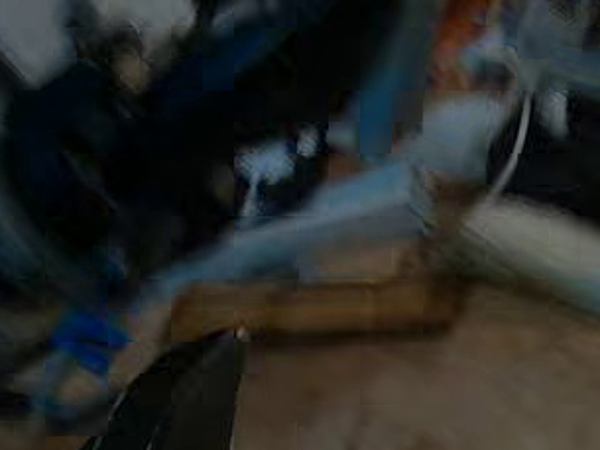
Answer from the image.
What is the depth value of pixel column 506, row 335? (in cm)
Around 30.0 cm.
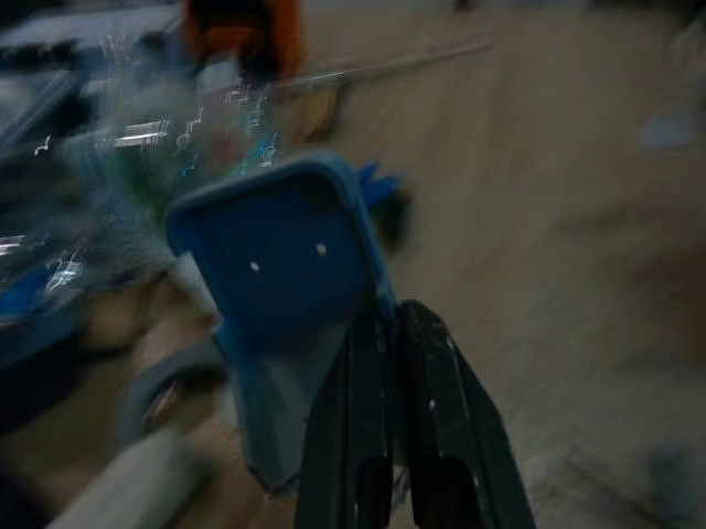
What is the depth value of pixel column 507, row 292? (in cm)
Around 22.2 cm.
